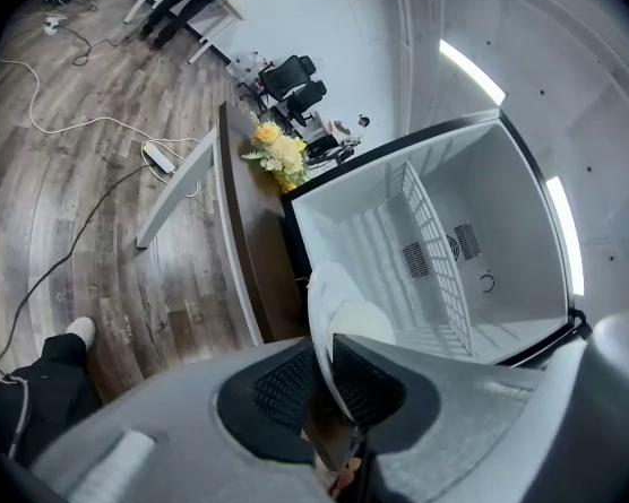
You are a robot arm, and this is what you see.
Measured in 3D, the distance from the spot at pixel (x=395, y=122) to the spot at pixel (x=274, y=144) is 4.929 m.
The nearer to the camera, of the spot at pixel (x=367, y=353) and the spot at pixel (x=274, y=144), is the spot at pixel (x=367, y=353).
distance from the spot at pixel (x=406, y=118) to the spot at pixel (x=257, y=176) is roughly 5.128 m
Measured from the camera, the spot at pixel (x=406, y=118) is 3.385 m away.
The picture puts the spot at pixel (x=468, y=226) at a depth of 0.345 m.
Looking at the spot at pixel (x=369, y=175) and the spot at pixel (x=395, y=122), the one further back is the spot at pixel (x=395, y=122).
